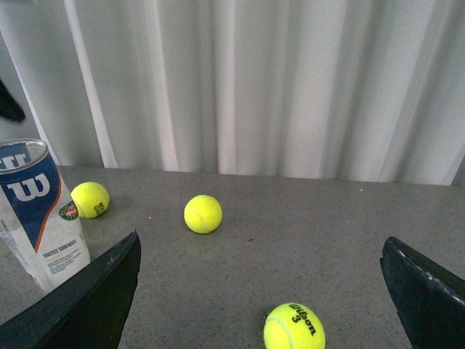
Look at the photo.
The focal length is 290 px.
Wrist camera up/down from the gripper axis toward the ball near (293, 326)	down
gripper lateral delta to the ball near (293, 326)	right by 6 centimeters
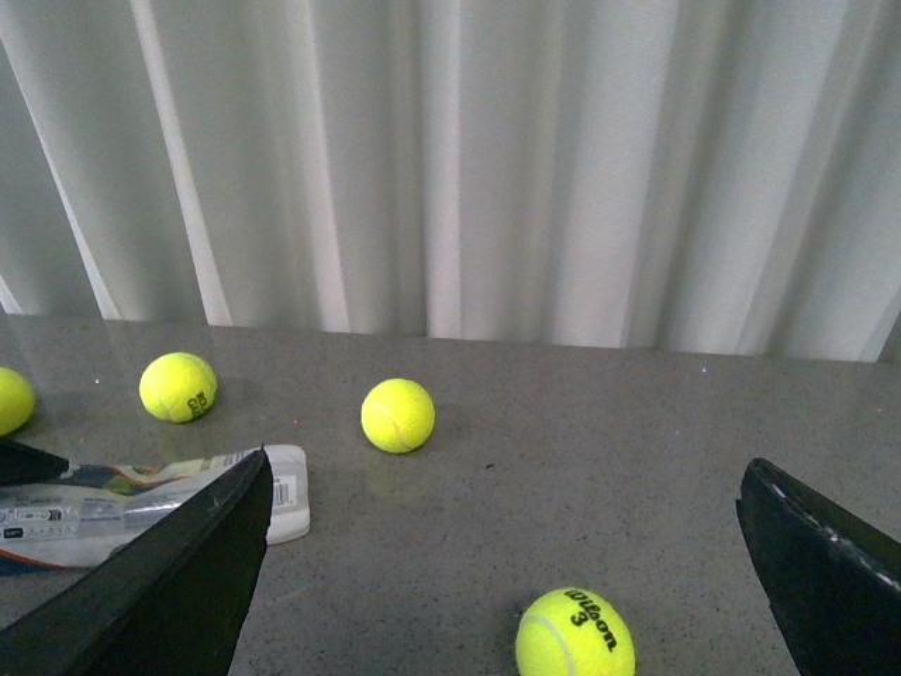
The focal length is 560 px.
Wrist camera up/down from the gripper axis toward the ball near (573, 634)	down
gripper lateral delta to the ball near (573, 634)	right by 6 centimeters
